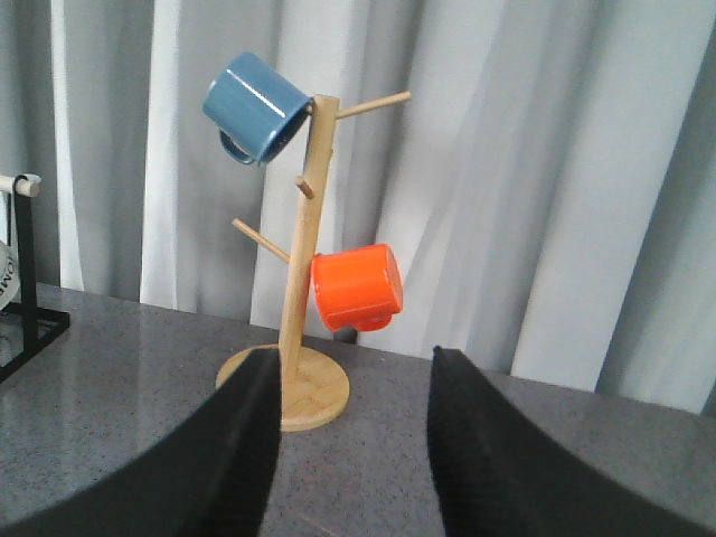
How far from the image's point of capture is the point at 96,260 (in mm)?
676

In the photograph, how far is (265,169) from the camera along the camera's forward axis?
2.078ft

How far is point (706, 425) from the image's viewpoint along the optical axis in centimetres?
61.1

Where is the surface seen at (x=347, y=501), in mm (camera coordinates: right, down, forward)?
(-5, 193, 435)

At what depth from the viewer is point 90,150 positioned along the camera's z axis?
623mm

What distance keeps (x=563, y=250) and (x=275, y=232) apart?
0.316 metres

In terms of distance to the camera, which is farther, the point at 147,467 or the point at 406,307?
the point at 406,307

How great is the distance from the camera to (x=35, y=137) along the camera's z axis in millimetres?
642

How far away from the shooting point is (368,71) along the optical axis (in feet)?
1.841

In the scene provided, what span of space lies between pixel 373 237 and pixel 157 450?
58.1 cm

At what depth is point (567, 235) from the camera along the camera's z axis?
57.5 centimetres

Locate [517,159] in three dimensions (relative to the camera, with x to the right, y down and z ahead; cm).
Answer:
(16.8, -9.9, 56.9)

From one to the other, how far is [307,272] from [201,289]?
0.232 meters

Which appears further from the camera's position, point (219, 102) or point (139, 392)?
point (139, 392)

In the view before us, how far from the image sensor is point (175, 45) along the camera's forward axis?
54.6 cm

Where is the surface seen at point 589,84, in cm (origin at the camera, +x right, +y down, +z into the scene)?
(22.6, -16.4, 53.4)

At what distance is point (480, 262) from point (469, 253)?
0.055 feet

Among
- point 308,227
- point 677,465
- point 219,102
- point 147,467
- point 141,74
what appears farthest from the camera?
point 141,74

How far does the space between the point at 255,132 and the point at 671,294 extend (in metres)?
0.461

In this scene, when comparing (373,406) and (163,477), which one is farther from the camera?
(373,406)

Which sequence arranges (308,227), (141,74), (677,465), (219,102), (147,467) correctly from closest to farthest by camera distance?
(147,467) → (219,102) → (308,227) → (677,465) → (141,74)

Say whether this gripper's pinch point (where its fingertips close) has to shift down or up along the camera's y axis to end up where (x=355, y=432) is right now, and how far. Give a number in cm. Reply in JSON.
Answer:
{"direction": "down", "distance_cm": 13.1}

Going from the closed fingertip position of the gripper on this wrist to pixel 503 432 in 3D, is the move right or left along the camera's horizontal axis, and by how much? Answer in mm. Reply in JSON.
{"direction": "right", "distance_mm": 18}

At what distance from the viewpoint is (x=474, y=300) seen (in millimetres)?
622

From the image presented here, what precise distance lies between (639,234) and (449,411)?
1.778 ft

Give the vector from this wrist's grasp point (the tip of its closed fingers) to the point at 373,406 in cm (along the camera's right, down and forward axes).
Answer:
(1.6, 11.8, 43.3)

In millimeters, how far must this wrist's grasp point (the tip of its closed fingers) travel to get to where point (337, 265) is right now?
370
